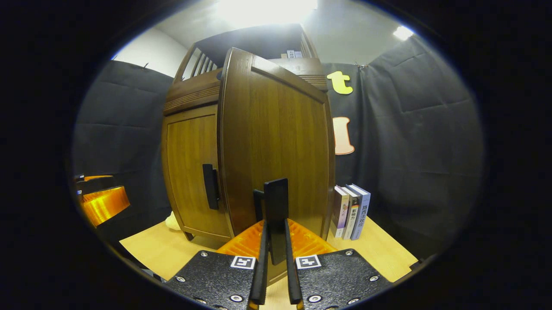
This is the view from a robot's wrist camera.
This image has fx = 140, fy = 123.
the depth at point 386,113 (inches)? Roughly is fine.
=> 26
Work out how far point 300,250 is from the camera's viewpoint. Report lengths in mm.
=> 74
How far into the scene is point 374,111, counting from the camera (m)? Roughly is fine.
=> 0.73
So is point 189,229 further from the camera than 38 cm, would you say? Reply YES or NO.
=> NO
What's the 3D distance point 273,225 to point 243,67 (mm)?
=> 192
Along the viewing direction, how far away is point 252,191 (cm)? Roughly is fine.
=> 13
